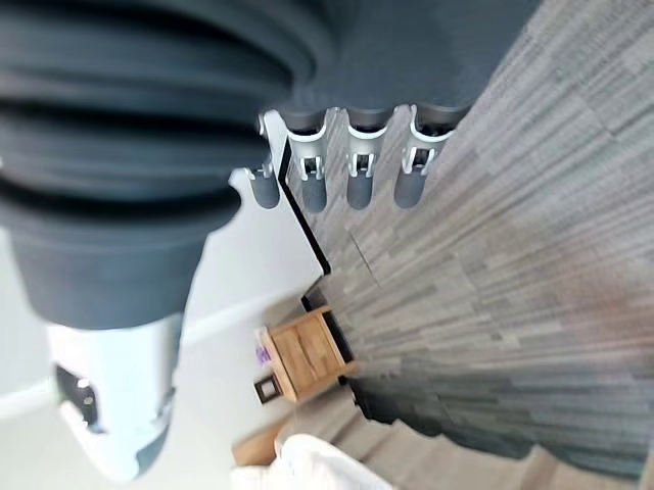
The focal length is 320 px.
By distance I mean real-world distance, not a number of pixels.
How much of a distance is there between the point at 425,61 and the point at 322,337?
173.9 centimetres

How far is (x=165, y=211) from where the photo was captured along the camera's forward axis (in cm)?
7.2

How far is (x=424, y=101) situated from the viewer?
0.312 ft

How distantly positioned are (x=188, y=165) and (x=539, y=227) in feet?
2.749

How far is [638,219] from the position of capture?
22.15 inches

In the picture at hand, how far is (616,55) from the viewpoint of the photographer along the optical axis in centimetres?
51.2

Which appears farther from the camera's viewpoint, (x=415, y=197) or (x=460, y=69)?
(x=415, y=197)

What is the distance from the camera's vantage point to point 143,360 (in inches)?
3.99

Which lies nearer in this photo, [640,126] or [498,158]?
[640,126]

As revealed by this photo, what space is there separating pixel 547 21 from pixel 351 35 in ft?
2.498

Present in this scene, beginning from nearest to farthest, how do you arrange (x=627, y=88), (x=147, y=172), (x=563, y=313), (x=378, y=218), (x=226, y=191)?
(x=147, y=172) → (x=226, y=191) → (x=627, y=88) → (x=563, y=313) → (x=378, y=218)

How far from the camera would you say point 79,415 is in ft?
0.375

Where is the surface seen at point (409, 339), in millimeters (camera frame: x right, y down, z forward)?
(386, 308, 1266)

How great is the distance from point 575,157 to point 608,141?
0.056 metres

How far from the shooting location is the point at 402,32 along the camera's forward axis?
7.1 cm

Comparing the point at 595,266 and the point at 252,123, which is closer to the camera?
the point at 252,123

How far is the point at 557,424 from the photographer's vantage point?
2.716 feet

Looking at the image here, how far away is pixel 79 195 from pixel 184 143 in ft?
0.078

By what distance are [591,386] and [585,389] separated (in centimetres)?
1.8

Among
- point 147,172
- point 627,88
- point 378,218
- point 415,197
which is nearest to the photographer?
point 147,172

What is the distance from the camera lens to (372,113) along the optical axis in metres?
0.120

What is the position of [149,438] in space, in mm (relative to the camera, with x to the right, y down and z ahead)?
(-68, 75, 137)

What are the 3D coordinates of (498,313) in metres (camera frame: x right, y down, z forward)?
(0.508, 0.144, 0.878)
